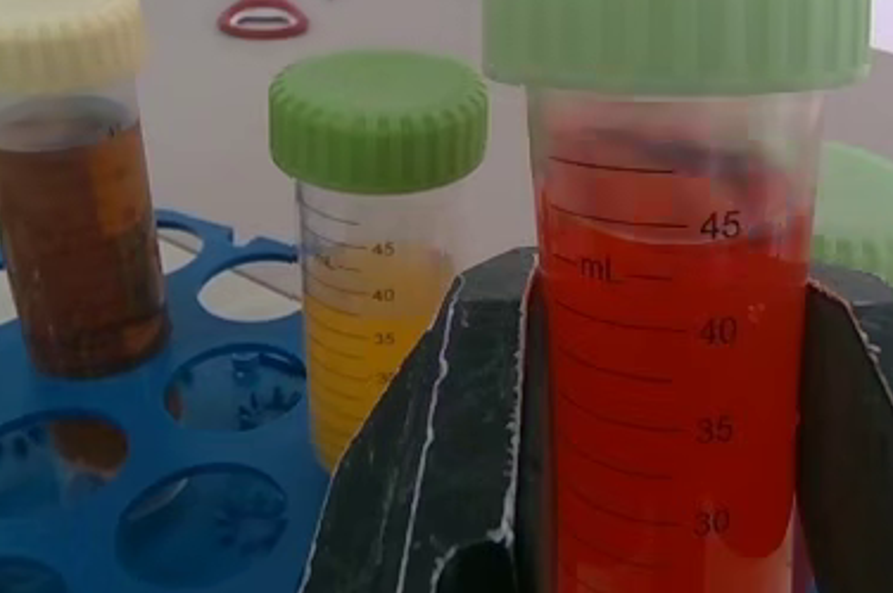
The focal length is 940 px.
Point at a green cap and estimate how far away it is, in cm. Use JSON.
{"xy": [587, 13], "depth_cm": 7.1}
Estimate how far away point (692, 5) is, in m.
0.069
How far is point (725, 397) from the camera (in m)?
0.080
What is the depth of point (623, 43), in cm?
7.0
